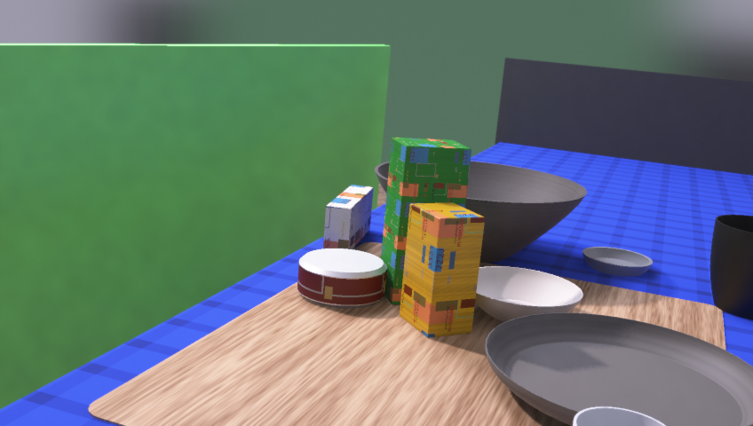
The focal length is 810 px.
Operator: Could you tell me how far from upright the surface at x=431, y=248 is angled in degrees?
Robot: ~0 deg
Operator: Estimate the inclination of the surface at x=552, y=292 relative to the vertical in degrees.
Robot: ~45 deg
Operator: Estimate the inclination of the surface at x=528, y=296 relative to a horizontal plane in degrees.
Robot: ~37 deg
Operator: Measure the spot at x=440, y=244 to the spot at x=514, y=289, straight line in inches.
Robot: ~6.6 inches
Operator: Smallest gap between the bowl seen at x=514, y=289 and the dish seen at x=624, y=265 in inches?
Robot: ~5.8 inches
